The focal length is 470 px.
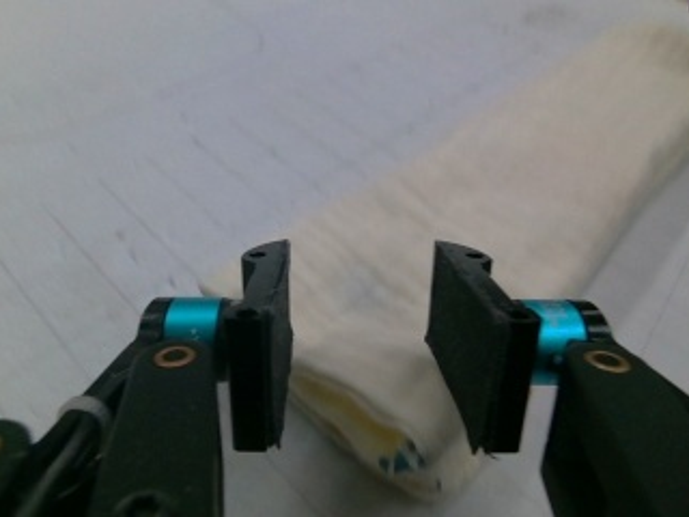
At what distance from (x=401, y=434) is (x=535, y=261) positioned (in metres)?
0.11

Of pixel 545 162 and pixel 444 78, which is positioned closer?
pixel 545 162

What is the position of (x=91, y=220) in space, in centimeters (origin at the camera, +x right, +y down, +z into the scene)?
(-8.3, -1.2, 14.8)

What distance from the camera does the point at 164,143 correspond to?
0.18 metres

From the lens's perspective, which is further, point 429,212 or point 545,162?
point 545,162

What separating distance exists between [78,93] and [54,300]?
103mm

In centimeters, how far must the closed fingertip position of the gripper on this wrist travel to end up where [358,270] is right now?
4.2

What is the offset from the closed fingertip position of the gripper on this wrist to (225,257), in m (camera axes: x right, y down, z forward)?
(-0.041, -0.008, 0.035)

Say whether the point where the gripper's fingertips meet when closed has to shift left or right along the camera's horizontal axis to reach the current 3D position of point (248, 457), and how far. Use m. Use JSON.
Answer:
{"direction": "left", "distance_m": 0.026}

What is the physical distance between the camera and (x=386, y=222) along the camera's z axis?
17.2 centimetres

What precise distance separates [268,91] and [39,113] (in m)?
0.09

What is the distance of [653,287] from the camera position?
0.18 m

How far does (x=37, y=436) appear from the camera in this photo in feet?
0.33

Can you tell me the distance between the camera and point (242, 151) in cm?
18.3

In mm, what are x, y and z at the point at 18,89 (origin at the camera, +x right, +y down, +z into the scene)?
(-133, -69, 182)

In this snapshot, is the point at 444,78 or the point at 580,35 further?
the point at 580,35

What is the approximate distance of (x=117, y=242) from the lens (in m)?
0.14

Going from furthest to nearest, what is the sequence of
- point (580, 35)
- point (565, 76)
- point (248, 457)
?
point (580, 35), point (565, 76), point (248, 457)

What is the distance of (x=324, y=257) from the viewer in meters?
0.16

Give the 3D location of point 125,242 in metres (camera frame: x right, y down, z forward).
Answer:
(-0.070, -0.005, 0.146)

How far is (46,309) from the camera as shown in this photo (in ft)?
0.41

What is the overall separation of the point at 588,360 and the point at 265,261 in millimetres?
58

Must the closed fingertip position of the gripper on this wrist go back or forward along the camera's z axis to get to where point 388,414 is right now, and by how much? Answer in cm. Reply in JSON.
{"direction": "back", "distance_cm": 2.2}

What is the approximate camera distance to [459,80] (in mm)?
248

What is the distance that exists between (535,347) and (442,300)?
1.10 inches

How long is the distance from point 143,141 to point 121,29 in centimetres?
8.9

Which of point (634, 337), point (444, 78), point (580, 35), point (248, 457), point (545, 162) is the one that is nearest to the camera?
point (248, 457)
